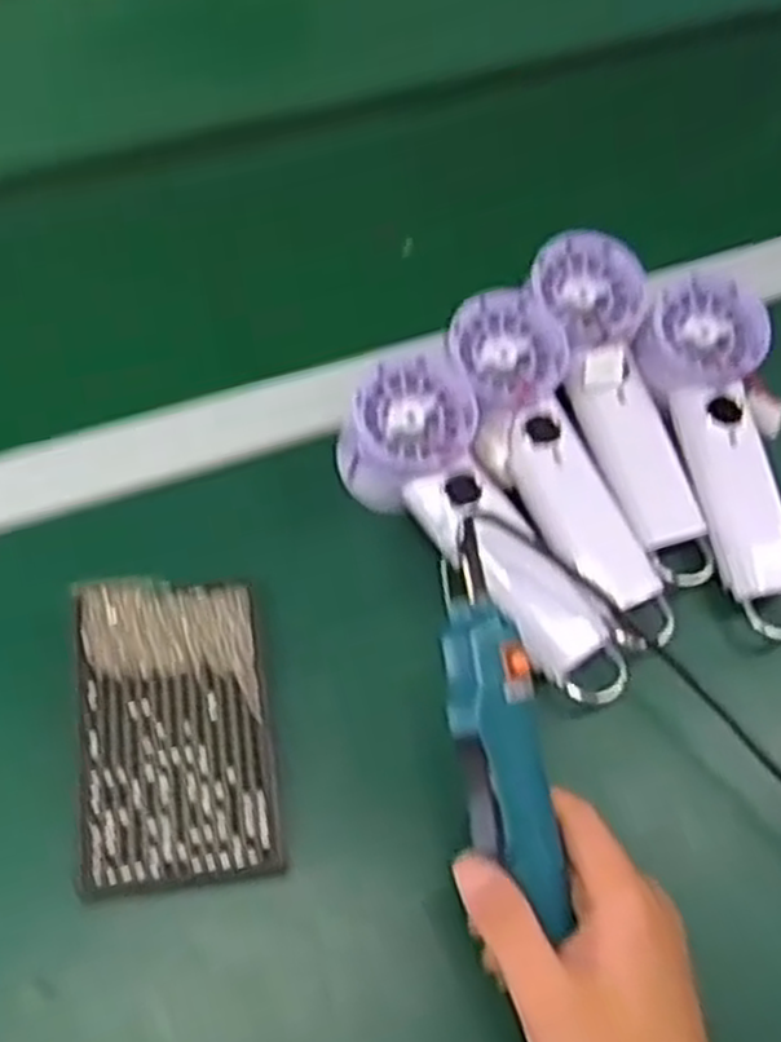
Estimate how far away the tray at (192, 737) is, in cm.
47.3
